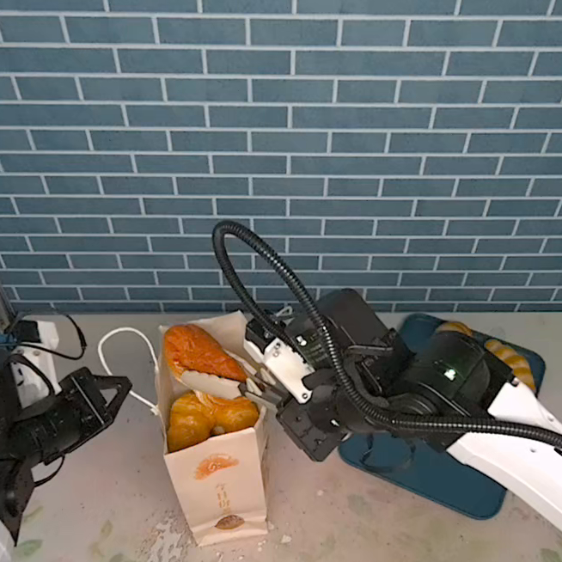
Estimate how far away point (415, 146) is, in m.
1.01
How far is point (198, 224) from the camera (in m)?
1.12
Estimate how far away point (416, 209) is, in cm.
109.7
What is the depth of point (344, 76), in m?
0.92
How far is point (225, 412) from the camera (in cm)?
89.6
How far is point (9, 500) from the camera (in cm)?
53.6
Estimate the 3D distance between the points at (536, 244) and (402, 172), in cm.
30.8
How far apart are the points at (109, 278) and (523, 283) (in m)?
0.81
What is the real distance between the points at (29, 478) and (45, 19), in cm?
65.1
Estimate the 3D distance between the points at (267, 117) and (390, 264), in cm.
37.1
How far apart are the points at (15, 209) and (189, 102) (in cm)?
37.7
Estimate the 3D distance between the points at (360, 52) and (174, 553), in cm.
77.0
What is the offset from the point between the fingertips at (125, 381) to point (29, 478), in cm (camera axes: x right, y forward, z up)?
-4.4, -17.7, -8.6
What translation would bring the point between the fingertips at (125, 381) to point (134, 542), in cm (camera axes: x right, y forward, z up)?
-3.3, 18.4, -24.2
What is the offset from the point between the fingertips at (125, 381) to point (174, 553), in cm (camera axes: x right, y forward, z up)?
2.9, 17.3, -25.5
